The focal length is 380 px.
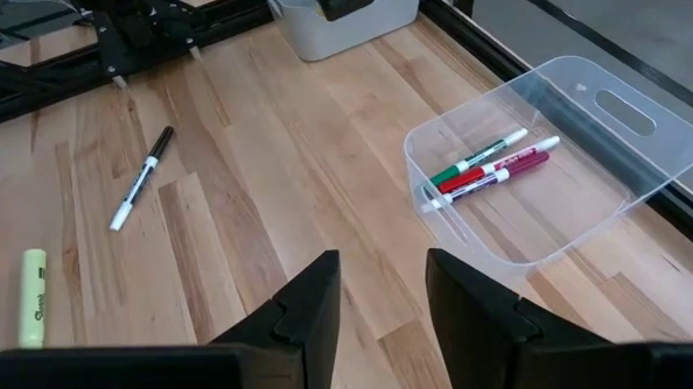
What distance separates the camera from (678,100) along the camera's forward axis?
1.520m

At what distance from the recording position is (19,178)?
44.3cm

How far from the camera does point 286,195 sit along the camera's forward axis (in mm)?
388

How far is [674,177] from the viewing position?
297 millimetres

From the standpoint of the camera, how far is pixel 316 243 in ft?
1.158

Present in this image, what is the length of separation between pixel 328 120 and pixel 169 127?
0.621ft

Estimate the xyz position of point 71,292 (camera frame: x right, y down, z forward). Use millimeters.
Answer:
(-257, 92, 353)

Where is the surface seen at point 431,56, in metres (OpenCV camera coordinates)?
(0.108, -0.177, 0.482)

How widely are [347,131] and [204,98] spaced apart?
7.78 inches

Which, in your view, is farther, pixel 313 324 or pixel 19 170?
pixel 19 170

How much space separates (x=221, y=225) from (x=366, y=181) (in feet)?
0.500

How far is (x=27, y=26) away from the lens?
227.7 centimetres

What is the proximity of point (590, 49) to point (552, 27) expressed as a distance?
229 millimetres

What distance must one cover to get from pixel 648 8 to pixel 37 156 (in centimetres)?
251.2

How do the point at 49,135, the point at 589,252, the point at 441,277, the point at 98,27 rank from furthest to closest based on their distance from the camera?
the point at 98,27 → the point at 49,135 → the point at 589,252 → the point at 441,277

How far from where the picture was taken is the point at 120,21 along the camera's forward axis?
48.4 centimetres

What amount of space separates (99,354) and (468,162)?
0.364 metres

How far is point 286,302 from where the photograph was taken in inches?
2.86

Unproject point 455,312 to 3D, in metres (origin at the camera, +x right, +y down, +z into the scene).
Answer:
(0.024, 0.026, 0.081)

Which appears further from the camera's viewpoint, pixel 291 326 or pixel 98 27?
pixel 98 27

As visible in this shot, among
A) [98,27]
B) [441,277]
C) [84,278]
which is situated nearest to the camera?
[441,277]

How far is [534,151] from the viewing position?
14.33 inches
